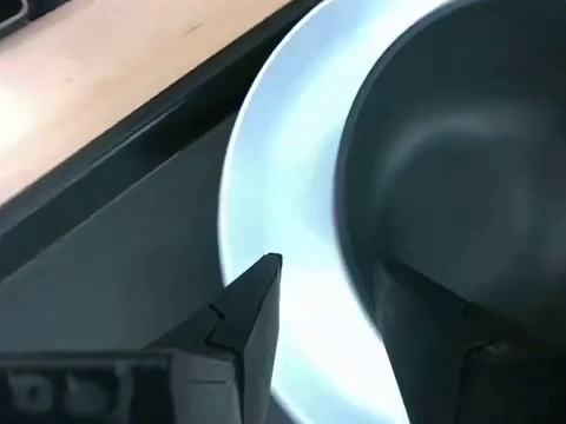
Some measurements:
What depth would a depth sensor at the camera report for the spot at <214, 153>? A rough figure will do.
198 mm
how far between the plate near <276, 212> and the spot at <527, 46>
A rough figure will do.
120 mm
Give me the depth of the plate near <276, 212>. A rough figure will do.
180 mm
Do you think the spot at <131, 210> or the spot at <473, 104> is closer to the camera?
The spot at <473, 104>
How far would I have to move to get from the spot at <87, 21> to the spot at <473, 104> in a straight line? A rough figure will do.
196 mm
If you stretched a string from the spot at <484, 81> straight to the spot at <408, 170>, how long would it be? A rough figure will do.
45 mm
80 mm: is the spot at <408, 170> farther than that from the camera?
Yes
